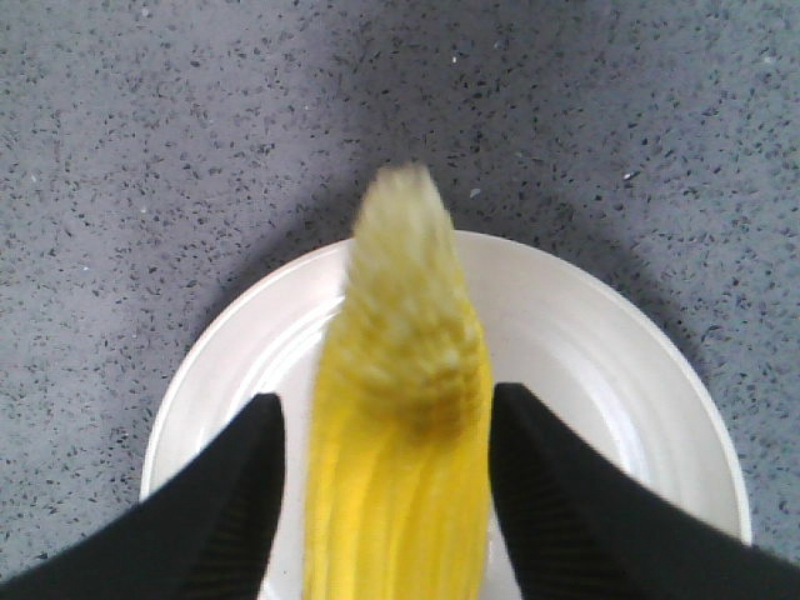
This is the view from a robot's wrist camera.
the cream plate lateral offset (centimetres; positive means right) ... 5.8
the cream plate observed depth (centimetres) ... 19.4
